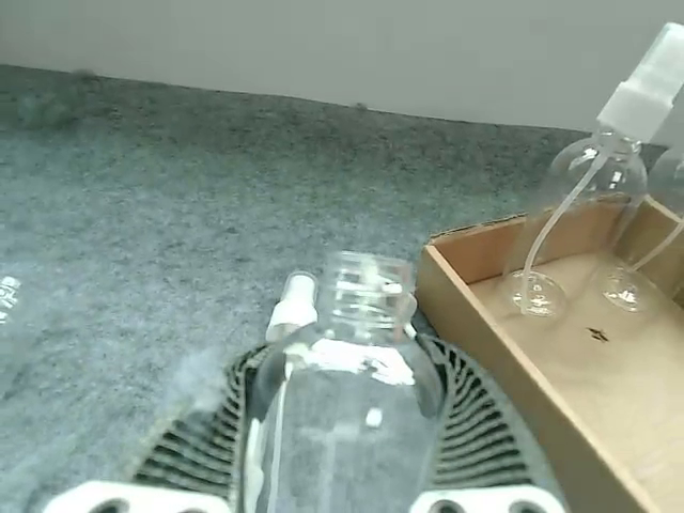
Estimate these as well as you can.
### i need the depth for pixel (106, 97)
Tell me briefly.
About 40.6 cm from the camera.

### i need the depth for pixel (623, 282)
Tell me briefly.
About 28.6 cm from the camera.

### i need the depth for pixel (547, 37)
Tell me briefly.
About 38.3 cm from the camera.

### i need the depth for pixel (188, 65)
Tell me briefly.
About 42.5 cm from the camera.

